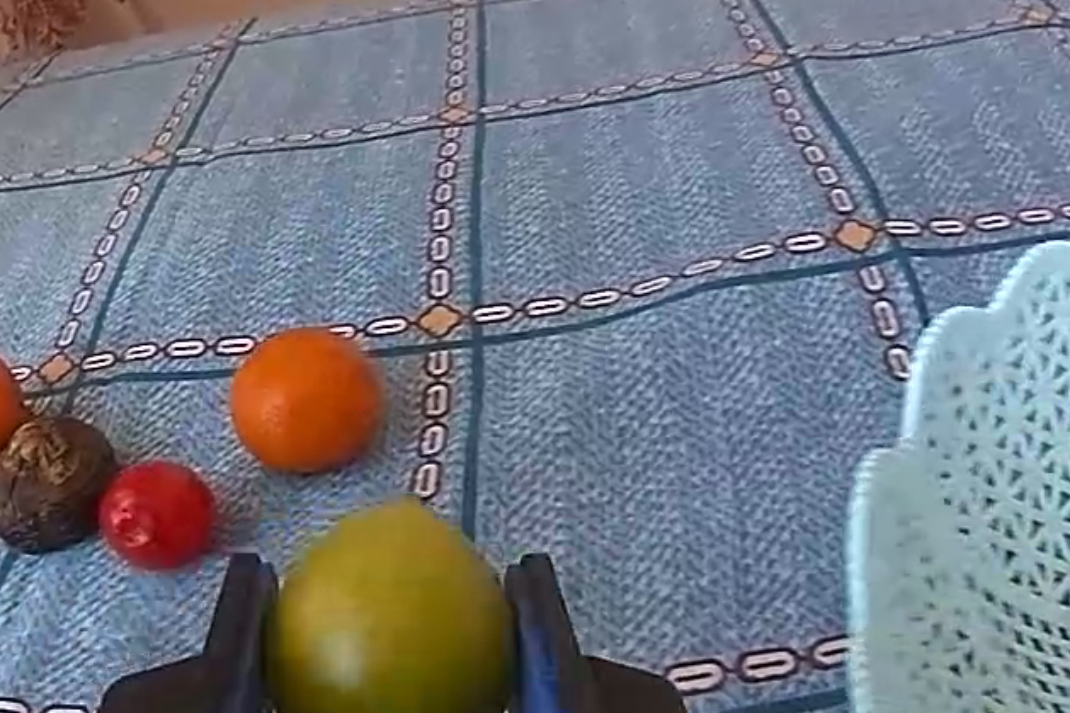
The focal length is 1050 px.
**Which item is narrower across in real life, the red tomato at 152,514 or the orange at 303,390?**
the red tomato

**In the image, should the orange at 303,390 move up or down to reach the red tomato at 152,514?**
down

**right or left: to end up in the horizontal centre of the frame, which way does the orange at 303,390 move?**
right

